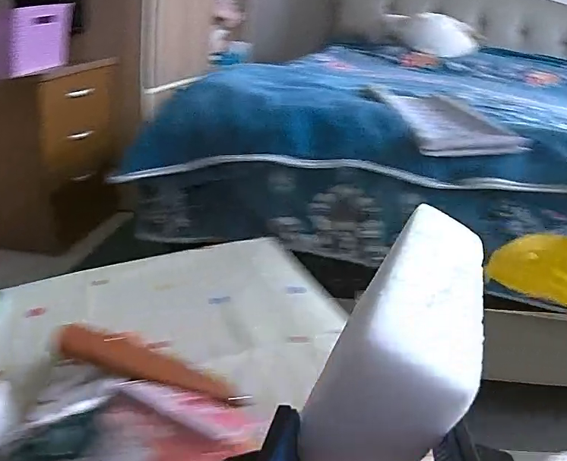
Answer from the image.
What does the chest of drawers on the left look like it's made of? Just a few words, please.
Brown wood or wood-effect board
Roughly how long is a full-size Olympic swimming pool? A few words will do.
50 metres long
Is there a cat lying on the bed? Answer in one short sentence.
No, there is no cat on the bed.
Need to know if the bed @ x=518, y=150 is further from the camera than the spot at pixel x=308, y=322.
yep
i need the depth for the foam block @ x=404, y=355
Give it in mm. A rough figure will do.
87
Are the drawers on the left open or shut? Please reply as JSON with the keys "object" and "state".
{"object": "drawers", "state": "shut"}
